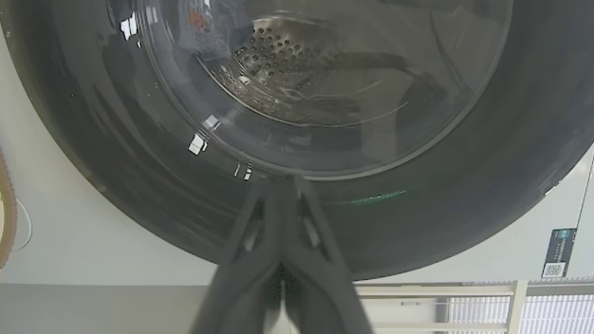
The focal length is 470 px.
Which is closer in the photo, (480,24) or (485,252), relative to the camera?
(480,24)

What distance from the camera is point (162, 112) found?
1.334ft

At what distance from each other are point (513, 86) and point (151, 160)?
0.31m

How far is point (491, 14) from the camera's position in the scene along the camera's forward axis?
35.2 centimetres

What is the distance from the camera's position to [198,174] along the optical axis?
424 mm

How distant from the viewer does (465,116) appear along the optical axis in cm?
38.9

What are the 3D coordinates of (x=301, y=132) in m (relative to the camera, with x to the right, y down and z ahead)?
(0.005, -0.032, 0.431)

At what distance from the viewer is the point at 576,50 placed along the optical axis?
337 mm

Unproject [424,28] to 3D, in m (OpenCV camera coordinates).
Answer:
(0.104, -0.112, 0.370)

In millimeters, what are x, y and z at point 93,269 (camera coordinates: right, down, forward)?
(-235, 119, 541)

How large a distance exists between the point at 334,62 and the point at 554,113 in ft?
0.59

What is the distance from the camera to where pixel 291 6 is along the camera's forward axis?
0.39 meters

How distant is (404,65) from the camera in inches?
15.25

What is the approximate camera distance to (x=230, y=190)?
42.9cm

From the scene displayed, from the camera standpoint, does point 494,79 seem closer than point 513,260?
Yes

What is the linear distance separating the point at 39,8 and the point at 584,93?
1.385ft

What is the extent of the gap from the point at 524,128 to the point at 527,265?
7.25 inches

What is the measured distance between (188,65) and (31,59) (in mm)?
127

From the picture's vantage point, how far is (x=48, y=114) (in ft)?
1.26

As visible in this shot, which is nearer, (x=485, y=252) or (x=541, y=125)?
(x=541, y=125)

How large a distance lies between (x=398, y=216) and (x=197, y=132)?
0.646 ft
